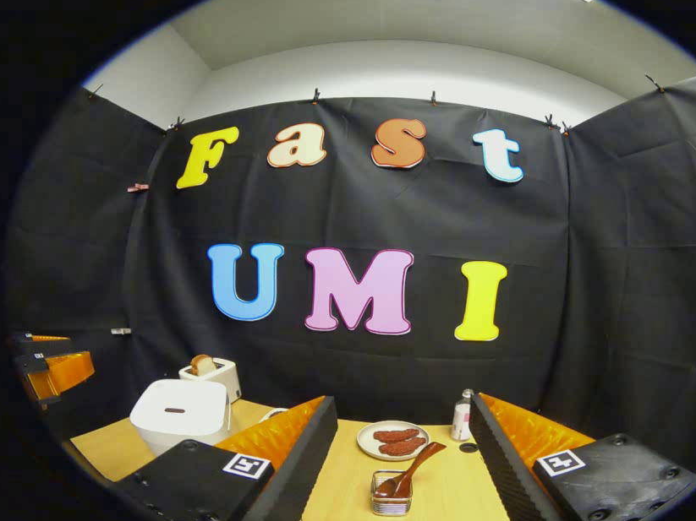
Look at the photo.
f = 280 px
Depth comparison of the bottle located at (461, 418) and the point at (369, 398): the farther is the point at (369, 398).
The segment joining the plate located at (392, 441) and the point at (529, 387) has a length of 561 millimetres.
Of the plate located at (392, 441) and the point at (276, 151), the lower depth value goes to the plate located at (392, 441).
The point at (479, 193) has a depth from the camera of 864 millimetres.
The camera sees the point at (340, 230) at a depth of 918 millimetres.
